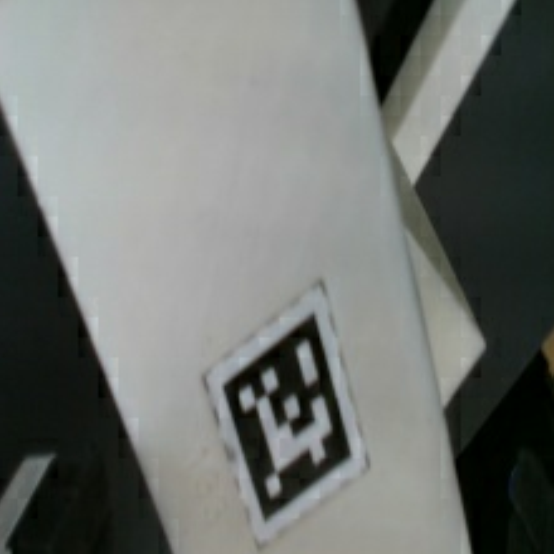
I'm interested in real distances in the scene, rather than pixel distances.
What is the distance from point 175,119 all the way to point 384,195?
3.8 centimetres

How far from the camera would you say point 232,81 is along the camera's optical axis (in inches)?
2.63

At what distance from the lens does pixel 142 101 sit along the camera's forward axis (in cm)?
6.7

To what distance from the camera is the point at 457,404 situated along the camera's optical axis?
30.0 cm

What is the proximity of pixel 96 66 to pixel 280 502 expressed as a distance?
0.062 metres

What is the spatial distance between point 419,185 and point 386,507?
18.1cm

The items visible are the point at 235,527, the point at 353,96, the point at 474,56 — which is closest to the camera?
the point at 353,96

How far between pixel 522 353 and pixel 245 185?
29.1 cm

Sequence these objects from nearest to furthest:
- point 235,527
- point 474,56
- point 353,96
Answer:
1. point 353,96
2. point 235,527
3. point 474,56

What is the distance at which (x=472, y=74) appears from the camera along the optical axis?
0.205 m

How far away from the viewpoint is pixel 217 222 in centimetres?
7.3

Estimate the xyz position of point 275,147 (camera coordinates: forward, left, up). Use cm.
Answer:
(7.0, 0.0, 1.3)

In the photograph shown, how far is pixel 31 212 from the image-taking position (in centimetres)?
24.0

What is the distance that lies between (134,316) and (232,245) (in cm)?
2.1

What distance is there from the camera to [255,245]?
2.94 inches

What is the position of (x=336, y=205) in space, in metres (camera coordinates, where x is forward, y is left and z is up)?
(0.073, -0.011, 0.007)

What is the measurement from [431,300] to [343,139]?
0.062 metres

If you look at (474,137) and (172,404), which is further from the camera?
(474,137)

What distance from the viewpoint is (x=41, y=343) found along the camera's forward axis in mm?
261

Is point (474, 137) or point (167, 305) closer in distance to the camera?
point (167, 305)

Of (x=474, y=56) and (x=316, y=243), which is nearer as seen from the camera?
(x=316, y=243)

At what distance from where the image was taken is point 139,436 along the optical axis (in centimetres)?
8.4

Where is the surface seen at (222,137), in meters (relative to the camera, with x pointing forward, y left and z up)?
(0.069, 0.009, 0.014)
